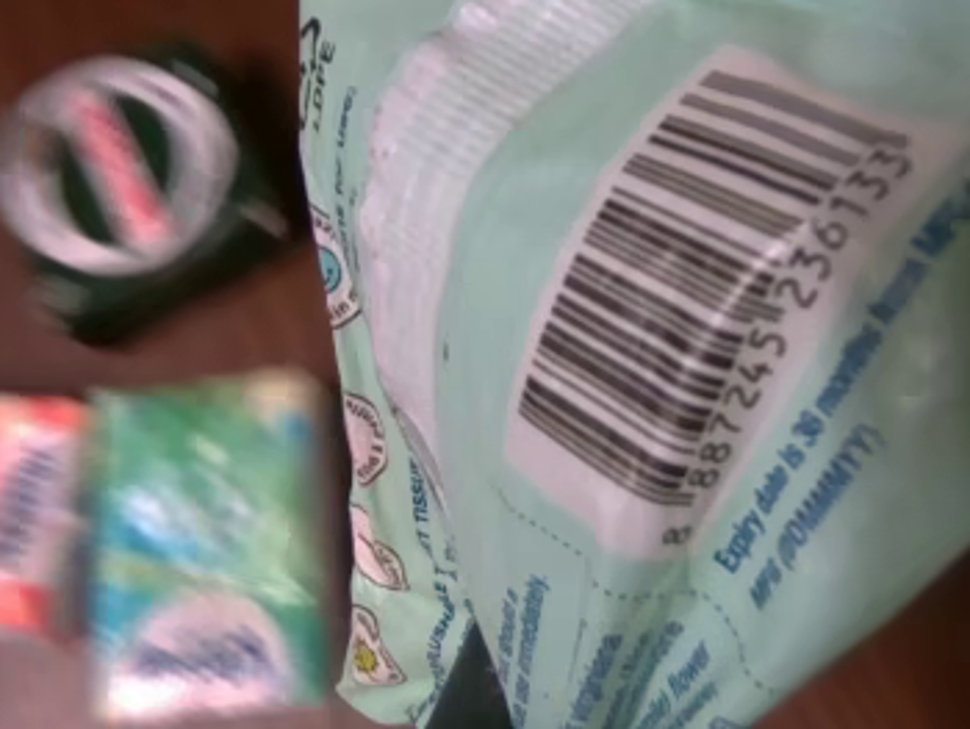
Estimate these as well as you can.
Which way the barcode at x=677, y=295 moves to reach the teal packet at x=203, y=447, left or right in the image: left.
toward the barcode, the camera-relative depth direction for the teal packet: closer
Sliding the teal packet over to the barcode would move it in the image in this vertical direction: up.
